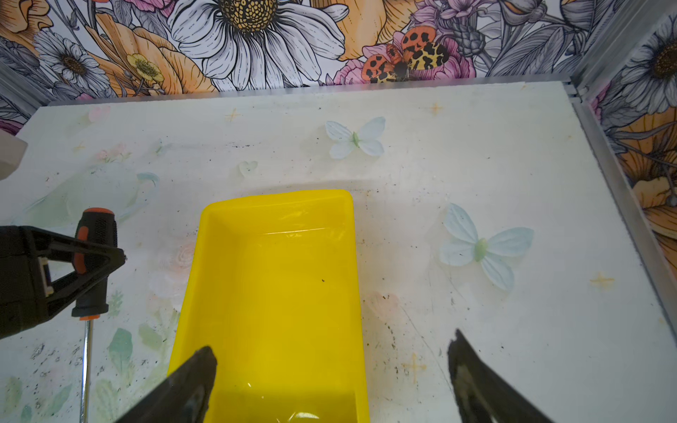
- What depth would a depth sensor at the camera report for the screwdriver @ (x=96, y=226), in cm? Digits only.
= 22.8
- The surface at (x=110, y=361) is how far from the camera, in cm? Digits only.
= 29.6
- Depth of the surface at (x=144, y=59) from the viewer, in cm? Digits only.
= 47.8
